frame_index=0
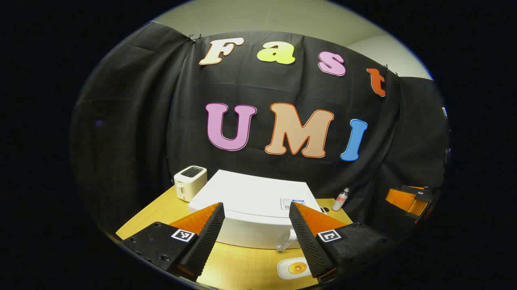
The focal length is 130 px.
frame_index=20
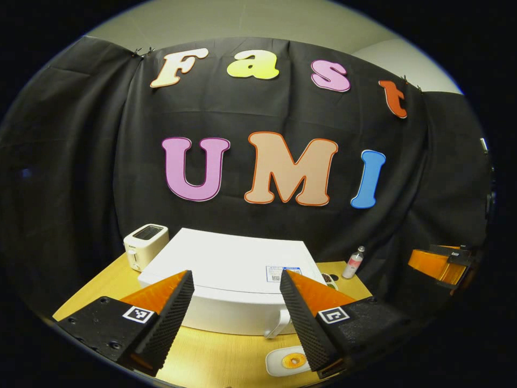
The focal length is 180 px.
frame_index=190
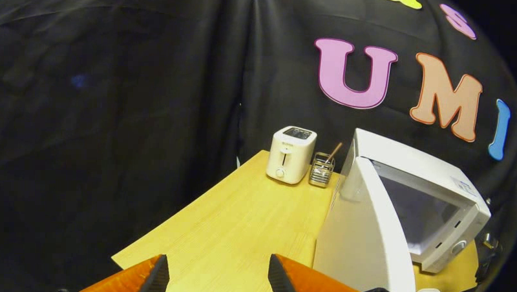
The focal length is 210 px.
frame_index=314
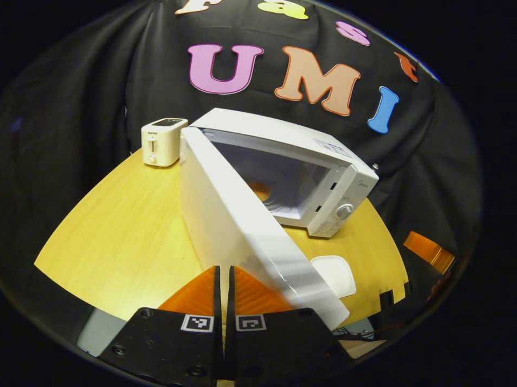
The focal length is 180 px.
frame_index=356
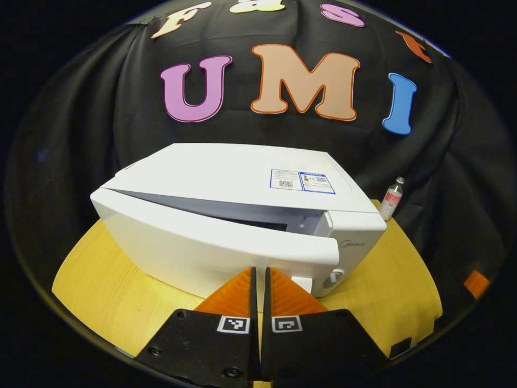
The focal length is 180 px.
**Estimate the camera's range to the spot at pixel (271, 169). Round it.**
25 cm

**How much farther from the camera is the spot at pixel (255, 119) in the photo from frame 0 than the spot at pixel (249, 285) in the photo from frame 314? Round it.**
57 cm

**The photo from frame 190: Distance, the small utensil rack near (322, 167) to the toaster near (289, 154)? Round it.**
17 cm

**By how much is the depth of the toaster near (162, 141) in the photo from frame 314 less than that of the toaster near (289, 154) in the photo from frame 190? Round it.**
15 cm

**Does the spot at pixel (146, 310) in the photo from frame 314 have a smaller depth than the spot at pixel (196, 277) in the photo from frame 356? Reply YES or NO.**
YES

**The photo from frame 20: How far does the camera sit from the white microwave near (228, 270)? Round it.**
33 cm

